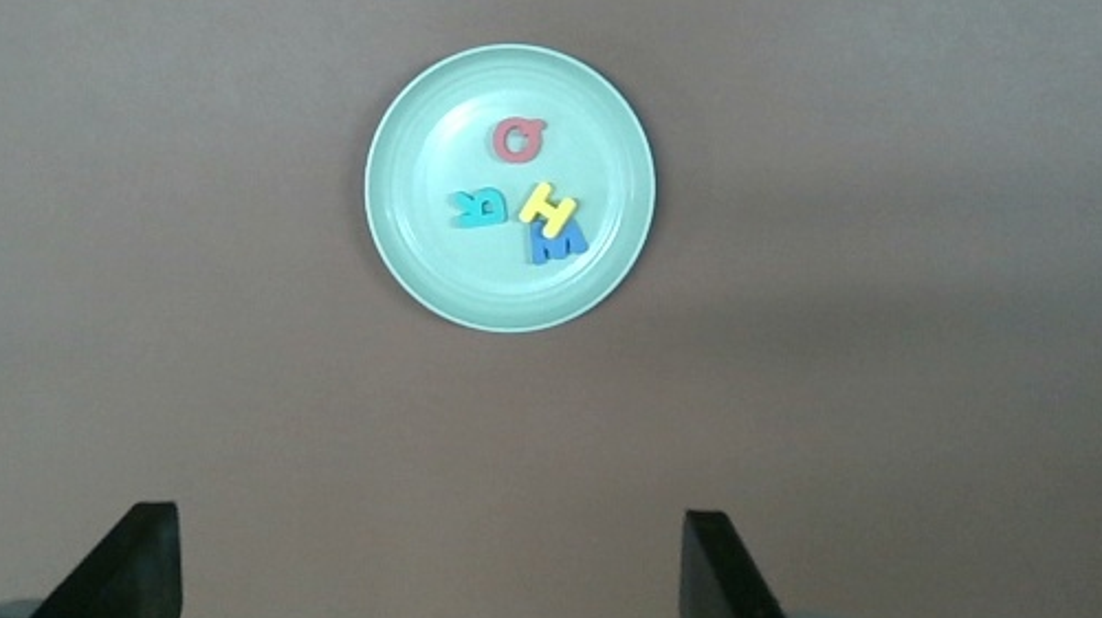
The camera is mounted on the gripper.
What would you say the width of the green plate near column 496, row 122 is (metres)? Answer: Around 0.198 metres, I'd say.
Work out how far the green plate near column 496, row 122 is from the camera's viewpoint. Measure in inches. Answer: I'd estimate 23.6 inches.
